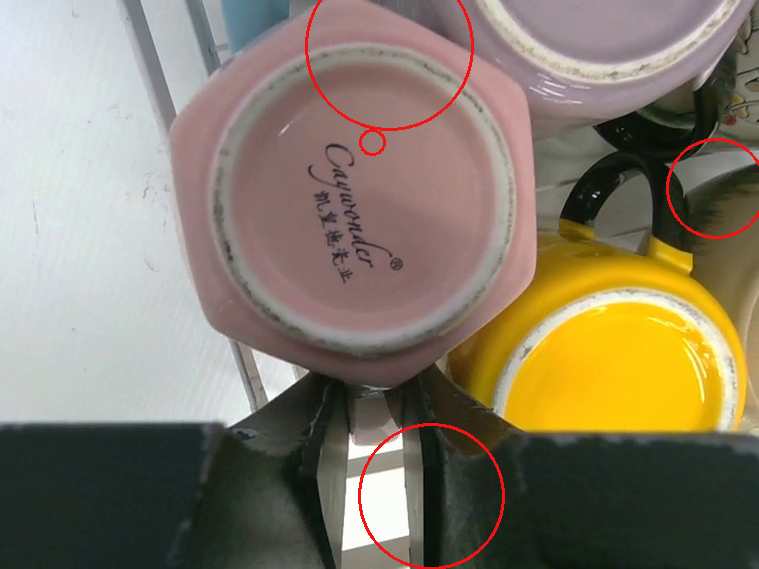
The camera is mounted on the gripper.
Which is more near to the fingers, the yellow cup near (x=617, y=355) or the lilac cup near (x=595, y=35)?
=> yellow cup
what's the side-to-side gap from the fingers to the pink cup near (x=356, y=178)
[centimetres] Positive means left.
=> 0.4
